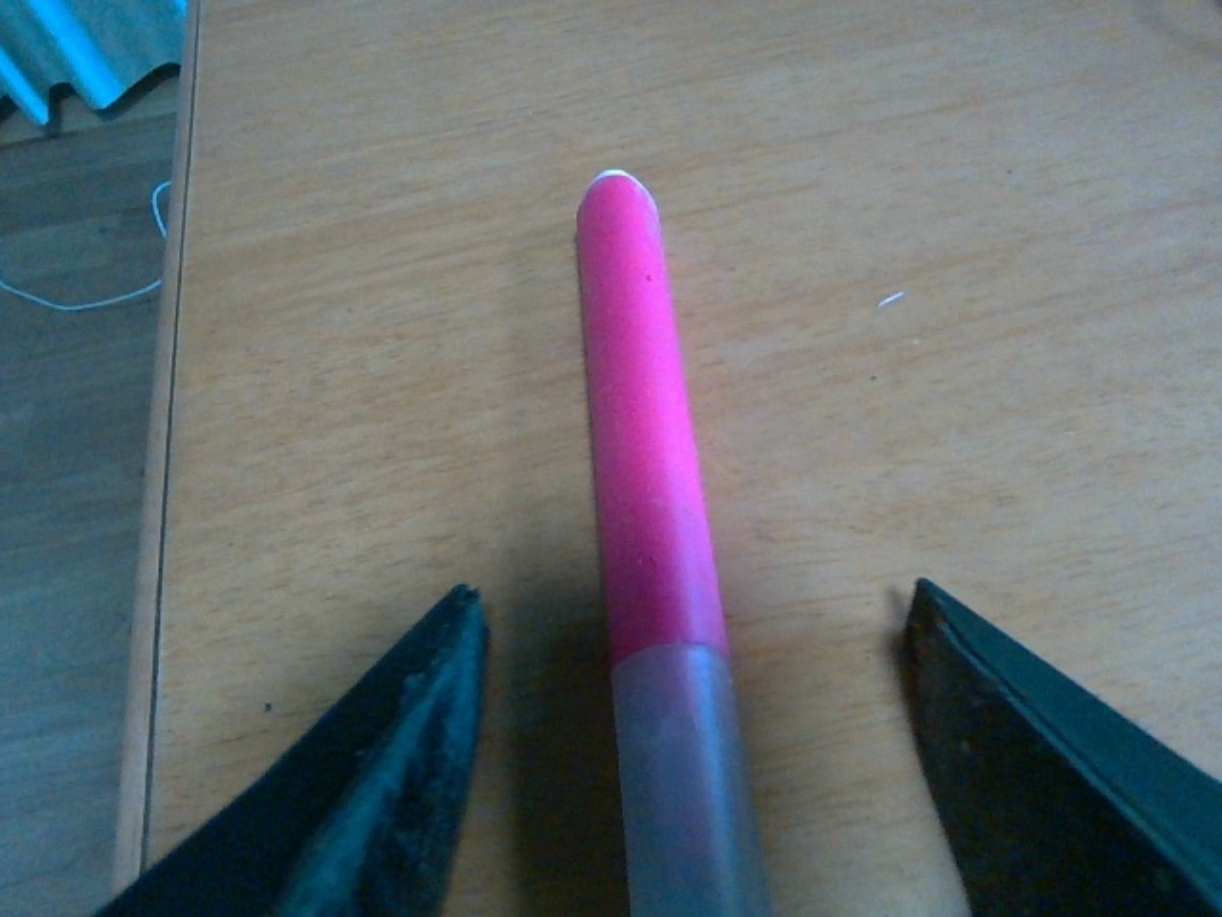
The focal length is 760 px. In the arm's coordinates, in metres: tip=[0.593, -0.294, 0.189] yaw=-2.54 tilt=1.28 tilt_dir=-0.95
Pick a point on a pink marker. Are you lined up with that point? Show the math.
Pink marker: pixel (690, 820)
Spot straight below the gripper: (677, 630)
Error right in the picture ≈ 0.000 m
Error up in the picture ≈ -0.025 m
Picture right, in the arm's axes = (cos(yaw), sin(yaw)) = (cos(-2.54), sin(-2.54)) = (-0.824, -0.566)
Picture up, in the arm's axes = (-sin(yaw), cos(yaw)) = (0.566, -0.824)
Move = error right × picture right + error up × picture up = 0.000 × (-0.824, -0.566) + (-0.025) × (0.566, -0.824) = (-0.014, 0.021) m
Target = tip + move = (0.593, -0.294) + (-0.014, 0.021) = (0.579, -0.273) m
Distance to move = √((-0.014)² + 0.021²) = 0.025 m
Lined up (within 0.02 m)? 0.025 ≥ 0.02, so no
